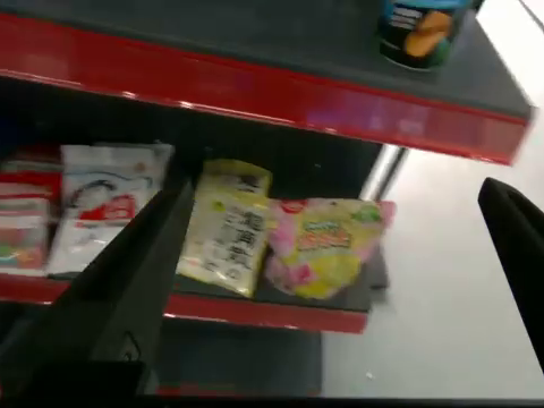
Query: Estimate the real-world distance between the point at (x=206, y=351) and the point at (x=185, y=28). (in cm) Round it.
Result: Approximately 83 cm.
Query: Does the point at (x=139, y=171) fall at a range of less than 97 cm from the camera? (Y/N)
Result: Y
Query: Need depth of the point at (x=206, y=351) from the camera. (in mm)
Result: Looks like 934 mm.
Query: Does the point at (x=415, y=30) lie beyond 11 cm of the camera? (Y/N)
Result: Y
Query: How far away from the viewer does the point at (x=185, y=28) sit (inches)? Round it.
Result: The camera is 11 in from the point at (x=185, y=28).
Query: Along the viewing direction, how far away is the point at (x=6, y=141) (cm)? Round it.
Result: The point at (x=6, y=141) sits about 71 cm away.
